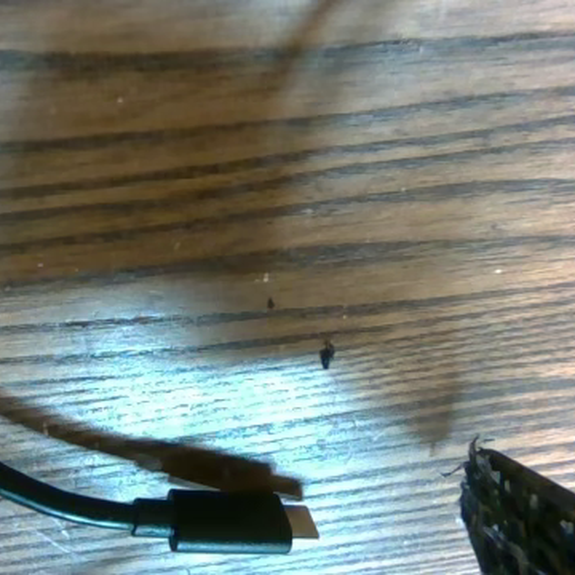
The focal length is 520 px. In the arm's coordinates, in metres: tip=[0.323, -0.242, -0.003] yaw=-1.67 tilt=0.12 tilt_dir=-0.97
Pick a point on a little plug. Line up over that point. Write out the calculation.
Little plug: pixel (232, 523)
Spot straight below the gripper: (210, 453)
Offset right in the image ≈ 0.004 m
Offset up in the image ≈ -0.011 m
Image right, in the arm's axes = (cos(yaw), sin(yaw)) = (cos(-1.67), sin(-1.67)) = (-0.099, -0.995)
Image up, in the arm's axes = (-sin(yaw), cos(yaw)) = (0.995, -0.099)
Move = offset right × image right + offset up × image up = 0.004 × (-0.099, -0.995) + (-0.011) × (0.995, -0.099) = (-0.011, -0.003) m
Goal = tip + move = (0.323, -0.242) + (-0.011, -0.003) = (0.312, -0.245) m
Distance to move = √((-0.011)² + (-0.003)²) = 0.011 m
Already lined up (within 0.02 m)? 0.011 < 0.02, so yes
